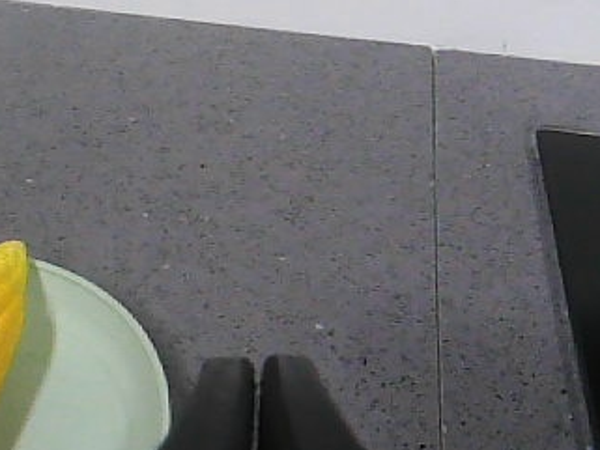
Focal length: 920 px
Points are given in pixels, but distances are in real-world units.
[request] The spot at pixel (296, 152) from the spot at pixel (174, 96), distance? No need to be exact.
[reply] 94 mm.
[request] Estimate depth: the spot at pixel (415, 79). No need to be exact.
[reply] 615 mm.
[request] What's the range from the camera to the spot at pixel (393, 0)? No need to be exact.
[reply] 641 mm.
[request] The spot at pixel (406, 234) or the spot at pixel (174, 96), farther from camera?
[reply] The spot at pixel (174, 96).
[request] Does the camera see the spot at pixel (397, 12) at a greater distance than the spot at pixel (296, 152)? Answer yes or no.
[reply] Yes.
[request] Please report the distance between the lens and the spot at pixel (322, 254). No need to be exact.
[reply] 463 mm.
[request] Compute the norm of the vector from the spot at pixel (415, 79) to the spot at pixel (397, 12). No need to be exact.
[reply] 60 mm.
